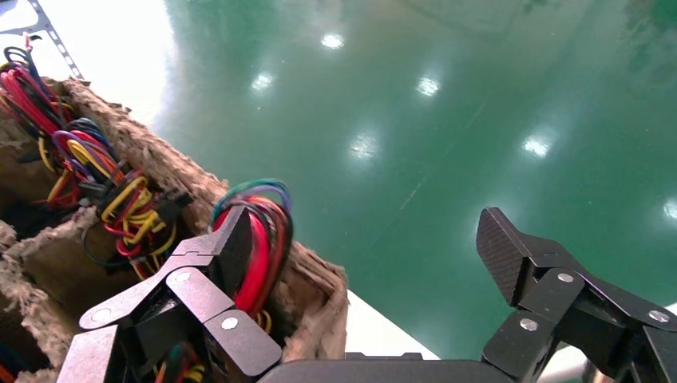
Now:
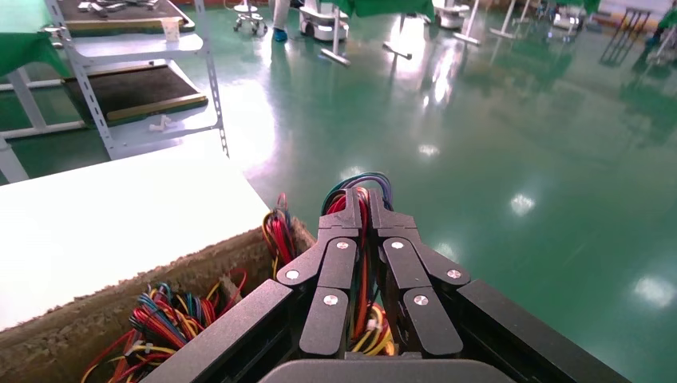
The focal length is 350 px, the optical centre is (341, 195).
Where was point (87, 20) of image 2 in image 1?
out of view
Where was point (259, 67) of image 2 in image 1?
out of view
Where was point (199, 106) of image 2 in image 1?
[9, 1]
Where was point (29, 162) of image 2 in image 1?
out of view
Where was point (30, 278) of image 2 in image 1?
out of view
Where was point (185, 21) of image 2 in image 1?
out of view
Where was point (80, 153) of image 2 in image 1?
out of view
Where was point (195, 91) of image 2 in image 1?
out of view
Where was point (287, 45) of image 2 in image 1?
out of view
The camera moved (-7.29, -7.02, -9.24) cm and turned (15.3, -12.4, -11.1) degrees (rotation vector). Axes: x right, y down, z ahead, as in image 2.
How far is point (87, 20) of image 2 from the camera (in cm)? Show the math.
In image 1: out of view, so can't triangulate
Depth by eye ≈ 138.5 cm
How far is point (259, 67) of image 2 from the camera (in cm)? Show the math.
In image 1: out of view, so can't triangulate
Depth by eye ≈ 343.7 cm
